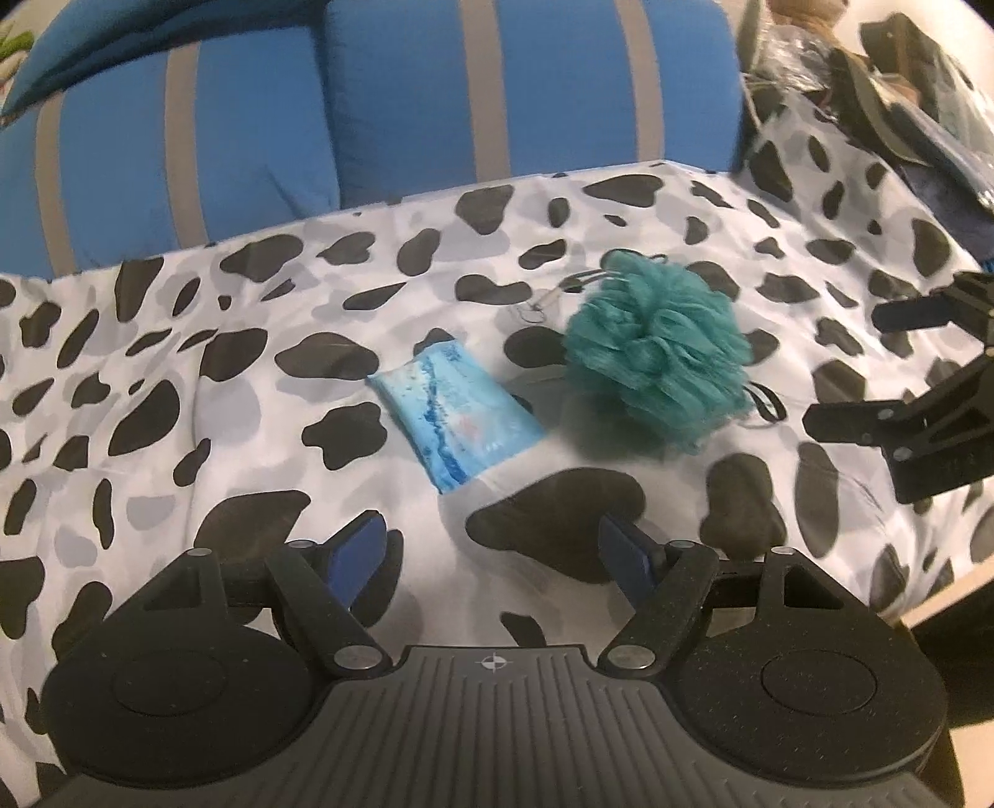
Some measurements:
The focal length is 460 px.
Input: How wide does the blue tissue pack measure? Measure in cm. Round it.
Output: 7 cm
Input: So how far is the blue tissue pack at x=464, y=424 from the black-and-white spotted bed cover at x=184, y=399? Measure in cm. Round it.
Output: 24 cm
